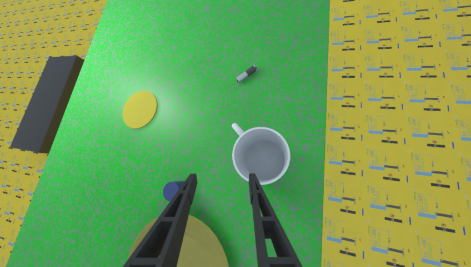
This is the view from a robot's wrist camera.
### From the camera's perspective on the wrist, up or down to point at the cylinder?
Down.

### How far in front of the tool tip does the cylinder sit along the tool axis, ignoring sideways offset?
11.5 cm.

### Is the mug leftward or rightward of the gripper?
Right.

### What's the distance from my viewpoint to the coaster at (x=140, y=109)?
42.1 cm.

